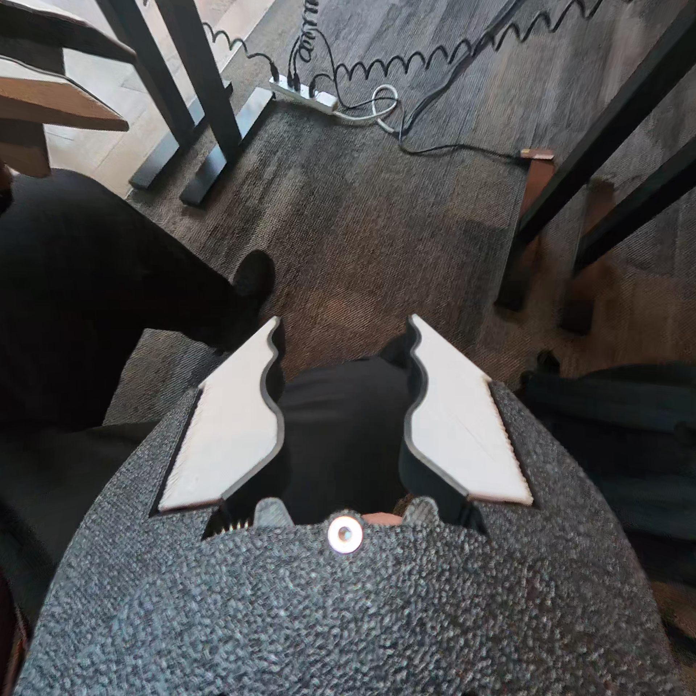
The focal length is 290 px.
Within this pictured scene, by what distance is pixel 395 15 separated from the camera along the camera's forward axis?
126.3 cm

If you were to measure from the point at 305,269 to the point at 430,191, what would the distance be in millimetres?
506

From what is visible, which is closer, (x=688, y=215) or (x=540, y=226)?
(x=540, y=226)

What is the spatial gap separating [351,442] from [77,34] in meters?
0.30

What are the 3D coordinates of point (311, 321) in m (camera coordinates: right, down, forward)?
(-0.106, -0.076, 0.849)

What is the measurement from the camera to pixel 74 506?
190 mm

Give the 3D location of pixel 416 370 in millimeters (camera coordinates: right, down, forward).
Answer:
(24, 8, 104)

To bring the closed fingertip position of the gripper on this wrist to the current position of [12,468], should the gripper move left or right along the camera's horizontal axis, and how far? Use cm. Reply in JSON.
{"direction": "left", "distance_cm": 24.3}

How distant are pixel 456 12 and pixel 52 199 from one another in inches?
70.16

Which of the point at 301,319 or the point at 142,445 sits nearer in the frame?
the point at 142,445

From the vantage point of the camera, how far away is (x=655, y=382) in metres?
0.41

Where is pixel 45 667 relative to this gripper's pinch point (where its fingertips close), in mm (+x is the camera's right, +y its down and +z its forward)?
(-42, 59, -112)

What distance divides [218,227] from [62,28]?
2.773 ft

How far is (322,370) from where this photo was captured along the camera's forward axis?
24.7cm

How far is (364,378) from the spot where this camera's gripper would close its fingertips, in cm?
9.1

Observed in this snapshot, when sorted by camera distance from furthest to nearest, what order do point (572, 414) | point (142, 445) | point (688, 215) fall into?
1. point (688, 215)
2. point (572, 414)
3. point (142, 445)

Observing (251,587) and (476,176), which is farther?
(476,176)

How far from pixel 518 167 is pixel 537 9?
2.975ft

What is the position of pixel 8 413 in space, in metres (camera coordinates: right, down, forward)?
(-0.332, 0.064, 0.286)

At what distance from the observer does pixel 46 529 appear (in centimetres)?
17.9

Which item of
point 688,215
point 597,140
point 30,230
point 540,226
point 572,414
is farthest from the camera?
point 688,215

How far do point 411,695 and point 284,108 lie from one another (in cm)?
144.9

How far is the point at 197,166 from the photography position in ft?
3.36

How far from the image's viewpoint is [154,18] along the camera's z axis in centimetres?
129.4

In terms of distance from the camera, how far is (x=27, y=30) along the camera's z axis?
0.542 ft

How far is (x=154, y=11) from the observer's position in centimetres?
130.9

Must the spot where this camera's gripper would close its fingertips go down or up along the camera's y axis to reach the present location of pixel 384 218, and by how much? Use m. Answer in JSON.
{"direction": "up", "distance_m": 0.410}
